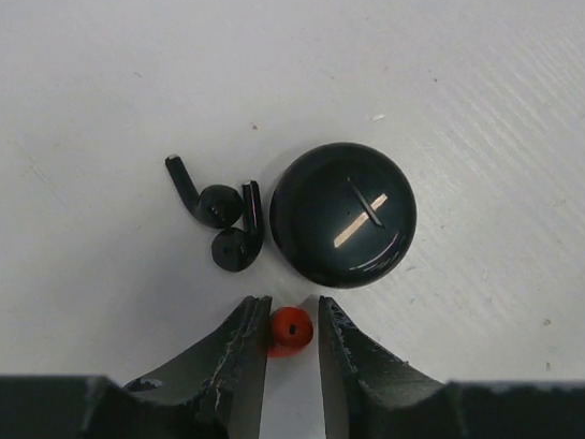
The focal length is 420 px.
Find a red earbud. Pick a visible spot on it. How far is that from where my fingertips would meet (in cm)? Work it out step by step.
Where the fingertips would meet: at (291, 306), depth ≈ 14.9 cm
Red earbud: at (292, 323), depth ≈ 14.3 cm
Forward = object depth - fingertip depth = 14.3 - 14.9 = -0.6 cm
Right of the fingertips ≈ 0.0 cm
Down from the fingertips ≈ 0.5 cm
Total distance = sqrt(forward^2 + right^2 + down^2) = sqrt((-0.6)^2 + 0.0^2 + 0.5^2) = 0.8 cm
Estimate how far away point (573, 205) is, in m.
0.16
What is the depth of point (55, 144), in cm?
15.0
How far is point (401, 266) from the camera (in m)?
0.15
